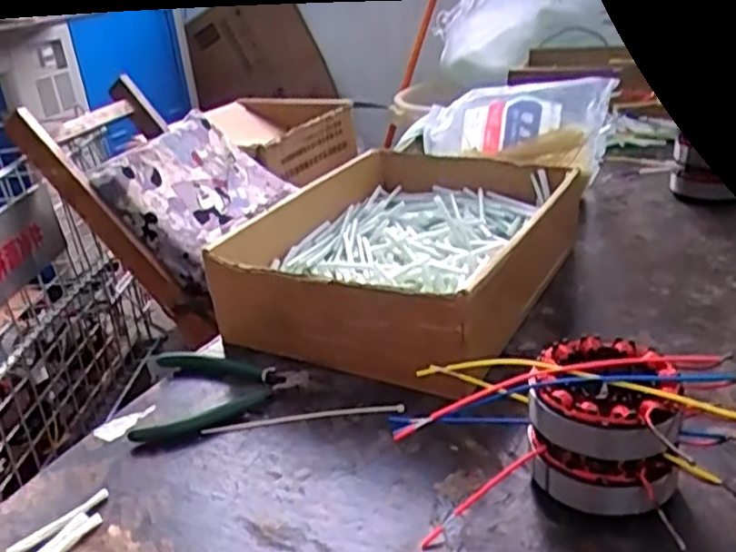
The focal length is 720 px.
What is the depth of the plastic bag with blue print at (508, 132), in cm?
84.5
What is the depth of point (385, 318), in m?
0.647
